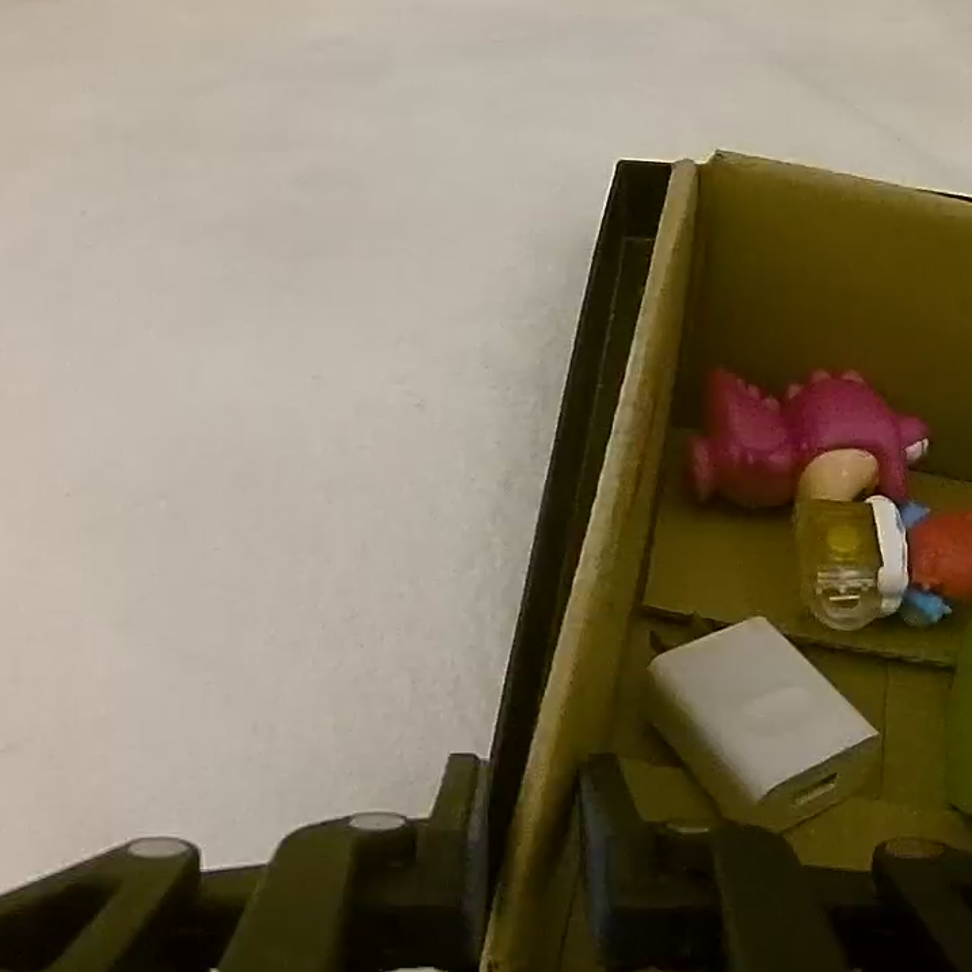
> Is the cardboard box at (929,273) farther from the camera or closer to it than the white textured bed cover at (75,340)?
closer
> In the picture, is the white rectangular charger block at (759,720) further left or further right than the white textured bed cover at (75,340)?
right
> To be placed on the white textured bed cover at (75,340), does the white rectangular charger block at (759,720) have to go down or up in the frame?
up
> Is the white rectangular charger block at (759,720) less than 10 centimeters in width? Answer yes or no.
yes
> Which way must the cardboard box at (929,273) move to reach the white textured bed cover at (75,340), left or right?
left
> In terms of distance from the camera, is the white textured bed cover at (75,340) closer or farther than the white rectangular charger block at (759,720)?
farther
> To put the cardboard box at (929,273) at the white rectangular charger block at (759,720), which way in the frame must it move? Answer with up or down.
down
